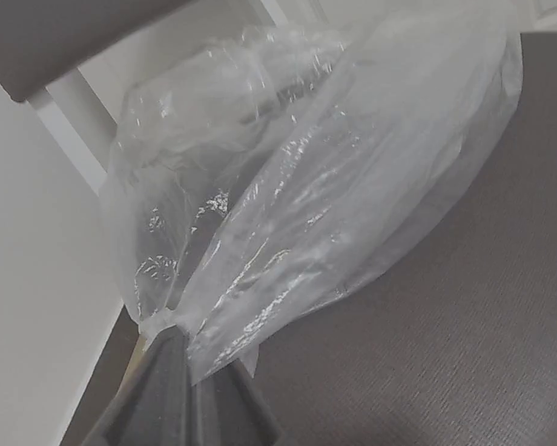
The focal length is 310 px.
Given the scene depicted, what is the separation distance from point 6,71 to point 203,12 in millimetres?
351

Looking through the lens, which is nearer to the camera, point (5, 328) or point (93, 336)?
point (5, 328)

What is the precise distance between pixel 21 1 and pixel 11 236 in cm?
50.3

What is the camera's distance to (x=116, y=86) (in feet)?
1.732

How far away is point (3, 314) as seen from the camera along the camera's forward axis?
44.8cm

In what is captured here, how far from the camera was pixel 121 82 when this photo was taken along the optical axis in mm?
524

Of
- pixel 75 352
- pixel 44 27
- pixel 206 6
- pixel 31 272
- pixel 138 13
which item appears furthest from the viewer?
pixel 75 352

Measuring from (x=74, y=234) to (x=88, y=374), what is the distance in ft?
1.107

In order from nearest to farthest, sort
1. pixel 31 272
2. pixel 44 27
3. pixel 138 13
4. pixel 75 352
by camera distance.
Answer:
pixel 44 27
pixel 138 13
pixel 31 272
pixel 75 352

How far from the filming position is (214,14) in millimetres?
447

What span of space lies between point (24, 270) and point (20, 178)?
0.688 ft

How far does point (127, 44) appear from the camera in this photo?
47.2 cm

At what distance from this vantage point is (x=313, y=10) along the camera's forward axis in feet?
1.484

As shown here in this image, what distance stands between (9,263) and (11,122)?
0.334m

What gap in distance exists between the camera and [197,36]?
18.66 inches

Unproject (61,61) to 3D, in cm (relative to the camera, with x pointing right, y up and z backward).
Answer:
(-21.1, 16.0, -23.4)

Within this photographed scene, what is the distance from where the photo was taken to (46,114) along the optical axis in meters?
0.255

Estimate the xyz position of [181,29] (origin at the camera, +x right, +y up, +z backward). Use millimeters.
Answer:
(-155, 336, -463)

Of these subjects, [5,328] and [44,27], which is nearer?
[44,27]

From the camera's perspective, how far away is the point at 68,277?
61.5 cm

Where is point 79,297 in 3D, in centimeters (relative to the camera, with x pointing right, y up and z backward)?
(-45.1, -19.2, -63.2)

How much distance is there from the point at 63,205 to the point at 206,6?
0.559 meters
